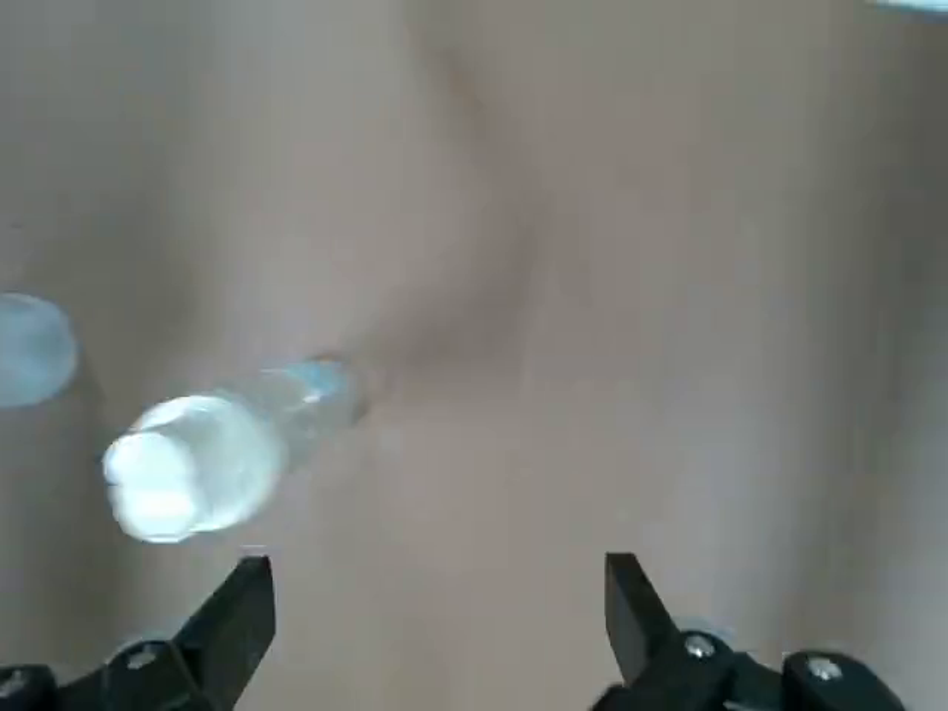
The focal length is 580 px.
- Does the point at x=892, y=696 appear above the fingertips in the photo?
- no
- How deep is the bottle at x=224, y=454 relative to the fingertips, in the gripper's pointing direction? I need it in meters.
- 0.105 m
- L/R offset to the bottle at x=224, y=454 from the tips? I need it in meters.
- left by 0.106 m
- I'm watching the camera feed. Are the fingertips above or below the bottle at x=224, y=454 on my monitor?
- below
